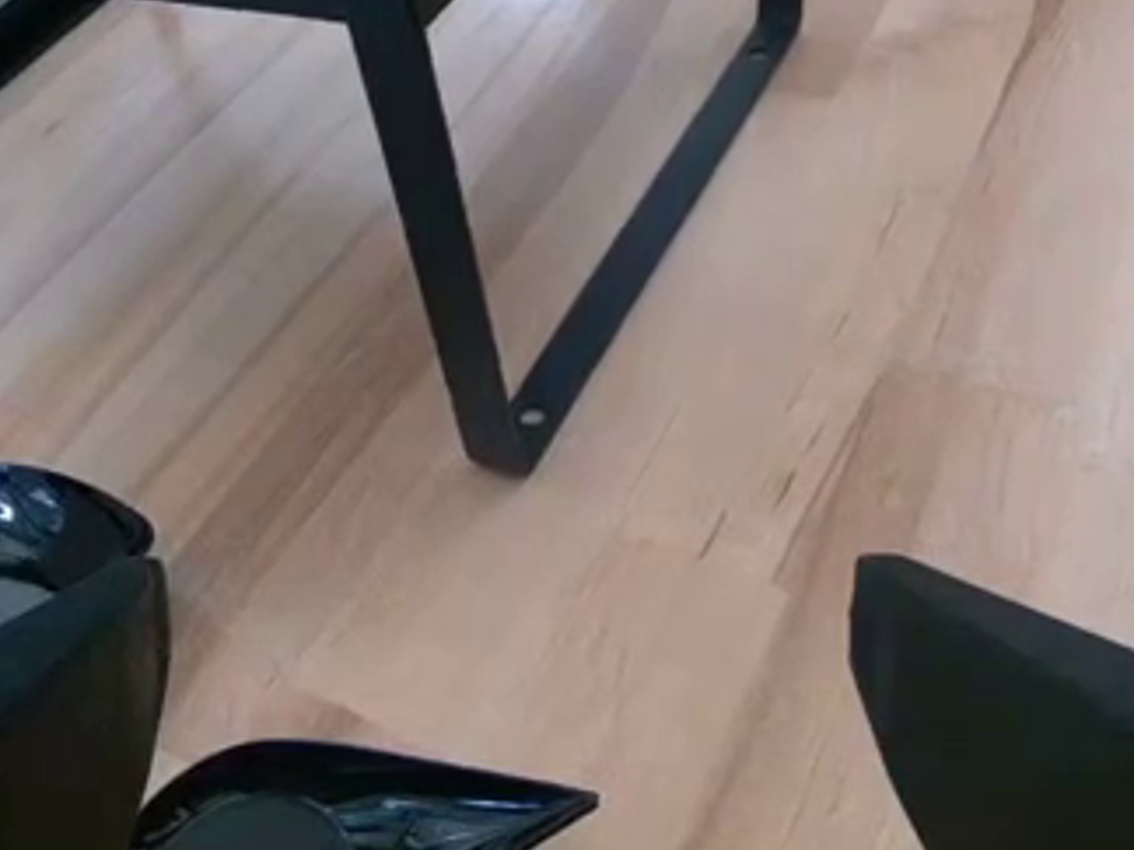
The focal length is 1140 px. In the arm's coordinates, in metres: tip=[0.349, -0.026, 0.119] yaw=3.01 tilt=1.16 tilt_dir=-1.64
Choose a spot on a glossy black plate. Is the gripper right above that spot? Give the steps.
Glossy black plate: at (313, 841)
Where the gripper would land: below the picture
Gap right in the picture ≈ -0.048 m
Gap up in the picture ≈ 0.037 m
Picture right, in the arm's axes = (cos(yaw), sin(yaw)) = (cos(3.01), sin(3.01)) = (-0.991, 0.131)
Picture up, in the arm's axes = (-sin(yaw), cos(yaw)) = (-0.131, -0.991)
Move = gap right × picture right + gap up × picture up = -0.048 × (-0.991, 0.131) + 0.037 × (-0.131, -0.991) = (0.043, -0.043) m
New position = tip + move = (0.349, -0.026) + (0.043, -0.043) = (0.392, -0.069) m
Distance to move = √(0.043² + (-0.043)²) = 0.061 m
Lined up (within 0.02 m)? 0.061 ≥ 0.02, so no
